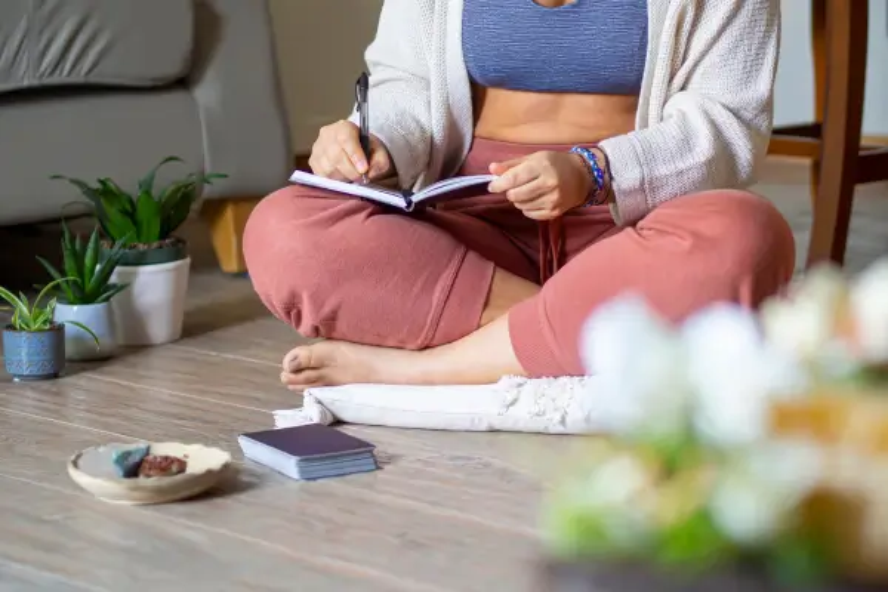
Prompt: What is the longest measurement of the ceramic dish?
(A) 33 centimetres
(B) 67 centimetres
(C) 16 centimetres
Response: (C) 16 centimetres

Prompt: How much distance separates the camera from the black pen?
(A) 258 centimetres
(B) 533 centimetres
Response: (A) 258 centimetres

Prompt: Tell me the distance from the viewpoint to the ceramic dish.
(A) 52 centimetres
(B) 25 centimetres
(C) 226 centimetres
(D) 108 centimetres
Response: (C) 226 centimetres

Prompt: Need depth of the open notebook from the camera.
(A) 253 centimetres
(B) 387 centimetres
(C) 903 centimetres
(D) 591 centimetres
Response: (A) 253 centimetres

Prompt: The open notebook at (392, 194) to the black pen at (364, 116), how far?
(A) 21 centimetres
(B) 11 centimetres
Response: (B) 11 centimetres

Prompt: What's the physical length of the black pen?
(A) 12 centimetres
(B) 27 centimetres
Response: (A) 12 centimetres

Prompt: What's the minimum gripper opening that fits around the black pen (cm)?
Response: 1 centimetre.

